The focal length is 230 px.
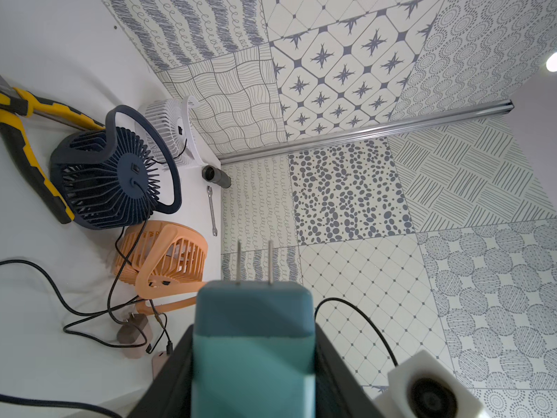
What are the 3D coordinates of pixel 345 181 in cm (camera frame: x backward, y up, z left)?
(-82.3, 8.9, -22.0)

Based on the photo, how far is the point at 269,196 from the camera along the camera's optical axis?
848 mm

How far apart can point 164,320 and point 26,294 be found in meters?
0.256

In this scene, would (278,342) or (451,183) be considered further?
(451,183)

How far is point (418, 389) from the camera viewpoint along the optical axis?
13.4 centimetres

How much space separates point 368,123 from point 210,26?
58.4cm

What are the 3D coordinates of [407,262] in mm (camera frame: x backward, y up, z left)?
(-712, -140, -359)

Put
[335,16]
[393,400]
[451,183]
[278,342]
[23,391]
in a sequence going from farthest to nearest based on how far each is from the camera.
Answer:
[451,183]
[335,16]
[23,391]
[393,400]
[278,342]

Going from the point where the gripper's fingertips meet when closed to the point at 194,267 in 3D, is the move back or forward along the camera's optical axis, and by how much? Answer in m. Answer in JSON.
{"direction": "forward", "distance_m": 0.238}

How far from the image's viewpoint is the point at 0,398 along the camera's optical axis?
0.621 feet

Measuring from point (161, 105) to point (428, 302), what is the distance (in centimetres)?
78.1

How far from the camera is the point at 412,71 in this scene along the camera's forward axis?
639 mm

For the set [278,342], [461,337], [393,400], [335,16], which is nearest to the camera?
[278,342]

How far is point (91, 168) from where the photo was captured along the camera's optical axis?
0.245 m

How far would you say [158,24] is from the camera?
1.412 ft

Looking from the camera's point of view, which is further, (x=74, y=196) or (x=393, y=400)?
(x=74, y=196)

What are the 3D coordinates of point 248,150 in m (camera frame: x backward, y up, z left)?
(-0.883, 0.210, 0.119)

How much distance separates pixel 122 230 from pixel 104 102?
193 millimetres

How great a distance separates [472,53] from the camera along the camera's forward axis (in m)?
0.609

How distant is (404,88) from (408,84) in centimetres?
1.2

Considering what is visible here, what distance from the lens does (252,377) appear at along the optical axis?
0.076 m

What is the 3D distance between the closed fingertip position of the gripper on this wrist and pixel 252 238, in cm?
71.9

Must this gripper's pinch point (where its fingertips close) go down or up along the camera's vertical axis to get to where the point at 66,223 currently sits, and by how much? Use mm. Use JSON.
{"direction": "up", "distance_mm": 32}

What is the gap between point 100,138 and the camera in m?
0.257

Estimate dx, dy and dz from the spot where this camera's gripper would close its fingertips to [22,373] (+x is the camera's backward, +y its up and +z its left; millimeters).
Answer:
(-111, -103, 241)

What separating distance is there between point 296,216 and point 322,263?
16.5 centimetres

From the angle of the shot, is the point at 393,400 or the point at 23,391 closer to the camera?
the point at 393,400
